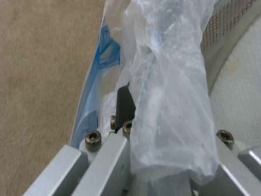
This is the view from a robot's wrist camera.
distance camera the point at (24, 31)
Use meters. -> About 0.537 meters.
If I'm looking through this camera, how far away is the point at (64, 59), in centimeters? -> Roughly 52.3 centimeters.
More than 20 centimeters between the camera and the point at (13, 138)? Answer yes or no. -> yes
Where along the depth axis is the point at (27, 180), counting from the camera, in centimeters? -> 41.0 centimeters, roughly.
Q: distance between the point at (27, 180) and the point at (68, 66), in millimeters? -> About 236 millimeters apart.
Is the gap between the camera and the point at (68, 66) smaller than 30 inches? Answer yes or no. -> yes
